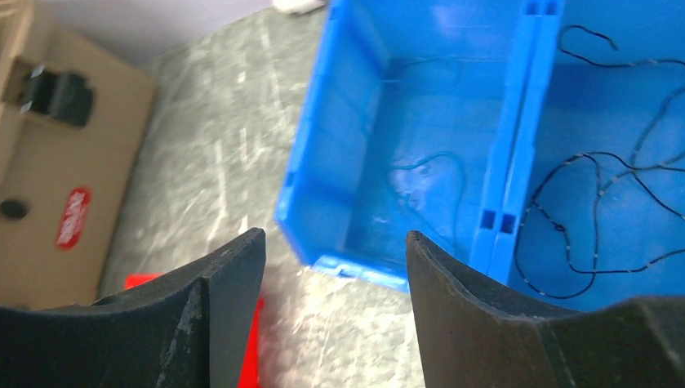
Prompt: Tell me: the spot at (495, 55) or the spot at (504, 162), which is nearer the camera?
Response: spot at (504, 162)

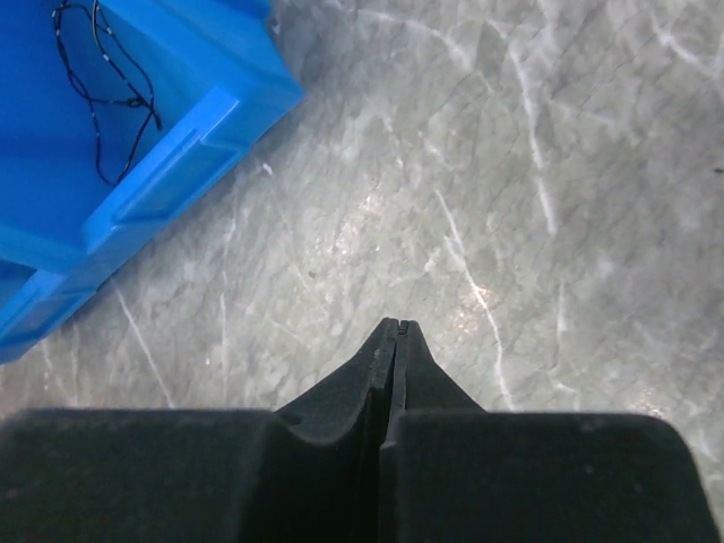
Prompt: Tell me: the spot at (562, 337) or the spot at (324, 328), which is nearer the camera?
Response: spot at (562, 337)

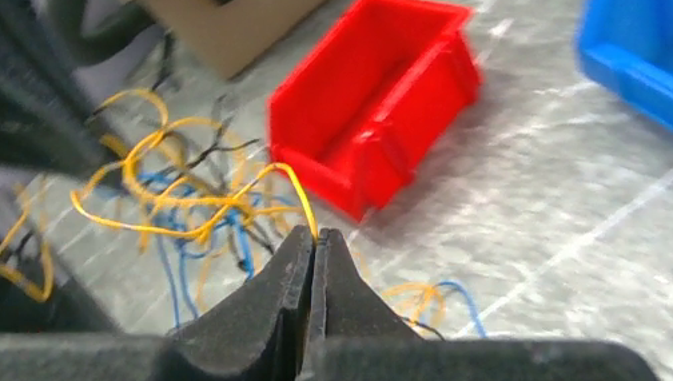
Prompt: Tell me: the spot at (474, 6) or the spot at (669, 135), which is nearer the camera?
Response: spot at (669, 135)

